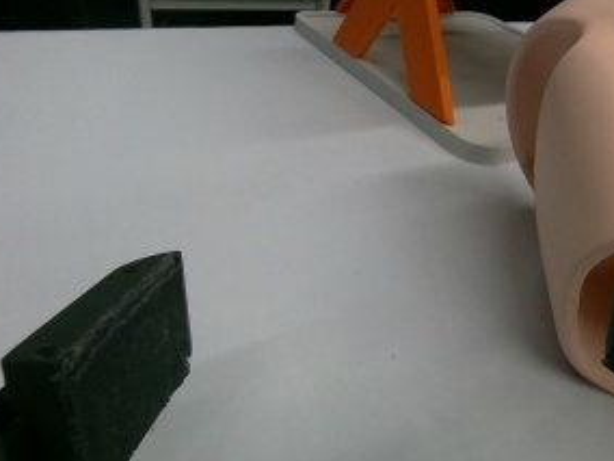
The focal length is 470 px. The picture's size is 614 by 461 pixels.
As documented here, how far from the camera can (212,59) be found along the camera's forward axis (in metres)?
0.354

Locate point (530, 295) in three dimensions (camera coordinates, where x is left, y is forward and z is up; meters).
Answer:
(-0.093, 0.185, -0.027)

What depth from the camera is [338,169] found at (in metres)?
0.249

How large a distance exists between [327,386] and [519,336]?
77 mm

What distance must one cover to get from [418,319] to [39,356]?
0.440 ft

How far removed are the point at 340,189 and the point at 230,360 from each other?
4.37 inches

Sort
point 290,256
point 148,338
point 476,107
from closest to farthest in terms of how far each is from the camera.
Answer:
point 148,338, point 290,256, point 476,107

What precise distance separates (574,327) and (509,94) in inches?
4.51

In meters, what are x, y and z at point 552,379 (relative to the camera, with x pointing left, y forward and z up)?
(-0.086, 0.154, -0.052)

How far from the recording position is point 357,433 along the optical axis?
136 mm

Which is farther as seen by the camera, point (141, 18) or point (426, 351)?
point (141, 18)

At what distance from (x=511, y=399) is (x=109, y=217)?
17.2cm

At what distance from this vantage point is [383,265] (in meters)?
0.194

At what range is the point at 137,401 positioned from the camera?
0.255 feet

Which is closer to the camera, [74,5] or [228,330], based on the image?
[228,330]

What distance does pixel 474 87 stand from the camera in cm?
34.2

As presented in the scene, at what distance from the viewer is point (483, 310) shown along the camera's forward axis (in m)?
0.177

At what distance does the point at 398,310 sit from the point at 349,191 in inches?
3.09

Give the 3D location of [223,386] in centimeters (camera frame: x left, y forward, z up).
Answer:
(2.5, 14.7, -4.8)

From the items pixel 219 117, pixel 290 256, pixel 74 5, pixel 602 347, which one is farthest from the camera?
pixel 74 5

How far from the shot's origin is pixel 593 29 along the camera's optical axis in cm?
15.2

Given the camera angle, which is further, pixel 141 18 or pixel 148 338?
pixel 141 18

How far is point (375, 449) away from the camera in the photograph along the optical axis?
13.3 cm
